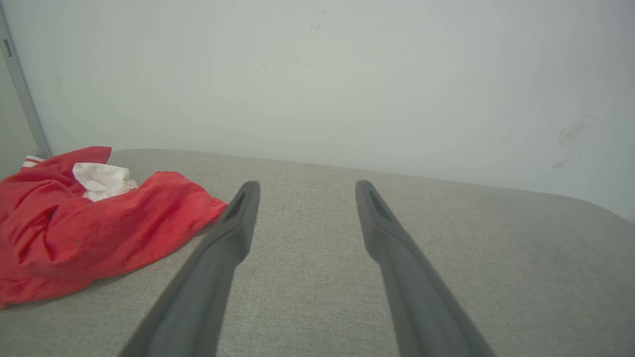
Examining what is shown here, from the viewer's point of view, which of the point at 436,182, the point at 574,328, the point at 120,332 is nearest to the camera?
the point at 120,332

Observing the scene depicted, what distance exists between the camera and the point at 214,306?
0.063m

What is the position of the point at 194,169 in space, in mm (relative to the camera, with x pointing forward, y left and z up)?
(406, 202, 2)

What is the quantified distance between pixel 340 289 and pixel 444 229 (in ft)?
0.614

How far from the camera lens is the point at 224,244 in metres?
0.074

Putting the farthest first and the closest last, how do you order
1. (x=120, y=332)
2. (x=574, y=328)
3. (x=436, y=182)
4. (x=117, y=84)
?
(x=117, y=84) > (x=436, y=182) > (x=574, y=328) > (x=120, y=332)

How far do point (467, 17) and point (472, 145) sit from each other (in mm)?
310

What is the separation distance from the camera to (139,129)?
24.51 inches

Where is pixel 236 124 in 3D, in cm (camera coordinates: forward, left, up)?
(61.5, 19.7, 11.9)

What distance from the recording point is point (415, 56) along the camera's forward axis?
545 millimetres

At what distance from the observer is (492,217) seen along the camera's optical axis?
380 millimetres

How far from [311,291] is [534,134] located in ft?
2.450

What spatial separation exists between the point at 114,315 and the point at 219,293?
203 millimetres

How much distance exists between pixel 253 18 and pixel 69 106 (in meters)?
0.528

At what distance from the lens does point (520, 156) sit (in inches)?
25.88

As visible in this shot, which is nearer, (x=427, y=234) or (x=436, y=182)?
(x=427, y=234)

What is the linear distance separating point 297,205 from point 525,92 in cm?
64.3

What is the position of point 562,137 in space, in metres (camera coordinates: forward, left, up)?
(0.631, -0.678, 0.092)

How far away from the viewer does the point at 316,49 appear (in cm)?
53.9

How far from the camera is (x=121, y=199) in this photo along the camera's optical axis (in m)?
0.227

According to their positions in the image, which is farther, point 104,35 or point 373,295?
point 104,35

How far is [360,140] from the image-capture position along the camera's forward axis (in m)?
0.635

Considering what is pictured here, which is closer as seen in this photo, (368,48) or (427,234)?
(427,234)
